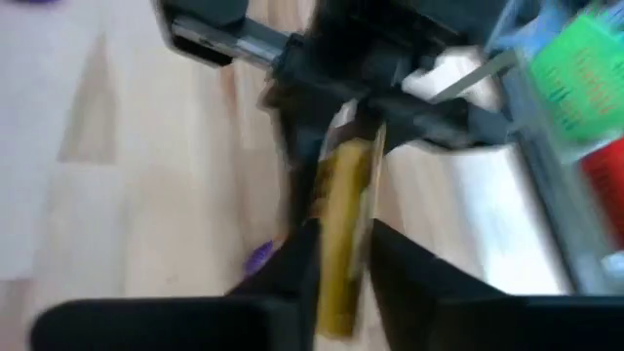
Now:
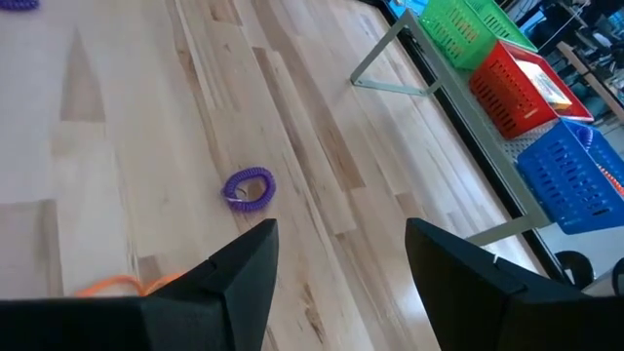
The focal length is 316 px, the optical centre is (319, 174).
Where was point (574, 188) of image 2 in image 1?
out of view
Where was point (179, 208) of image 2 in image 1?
[188, 289]
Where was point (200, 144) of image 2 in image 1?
[227, 198]
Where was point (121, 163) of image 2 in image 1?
[126, 223]
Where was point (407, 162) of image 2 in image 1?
[466, 224]
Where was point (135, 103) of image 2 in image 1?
[156, 138]
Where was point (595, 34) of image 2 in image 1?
out of view
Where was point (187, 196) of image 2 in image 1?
[200, 271]
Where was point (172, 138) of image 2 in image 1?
[194, 189]
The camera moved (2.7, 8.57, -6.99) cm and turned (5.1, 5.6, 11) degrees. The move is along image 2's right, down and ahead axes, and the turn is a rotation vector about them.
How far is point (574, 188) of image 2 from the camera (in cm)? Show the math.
In image 1: out of view, so can't triangulate
Depth by eye ≈ 28.9 cm
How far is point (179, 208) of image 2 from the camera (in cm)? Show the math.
In image 1: (188, 289)
Lens distortion: small
With the camera's turn undone = (188, 289) rotated by (-5.1, -5.6, -11) degrees = (174, 356)
Shift in y = 356 − 208 = 148 px
Pixels from centre = 356 − 174 = 182 px
Depth = (focal length × move down − pixels from centre × move ahead) ÷ shift = (316 × 8.57 − 182 × (-6.99)) ÷ 148 = (2708.12 − (-1272.18)) ÷ 148 = 3980.3 ÷ 148 = 26.9 cm
